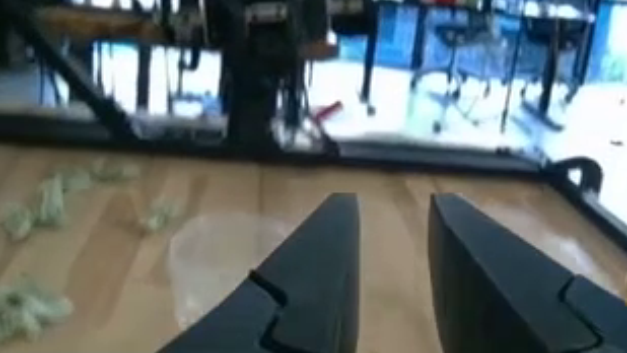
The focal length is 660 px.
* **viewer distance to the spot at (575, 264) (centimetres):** 59
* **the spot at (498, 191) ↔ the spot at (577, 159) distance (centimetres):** 12
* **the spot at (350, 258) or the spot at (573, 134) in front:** spot at (350, 258)
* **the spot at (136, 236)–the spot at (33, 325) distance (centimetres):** 15
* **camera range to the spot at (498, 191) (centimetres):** 75
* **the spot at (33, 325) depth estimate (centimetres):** 43
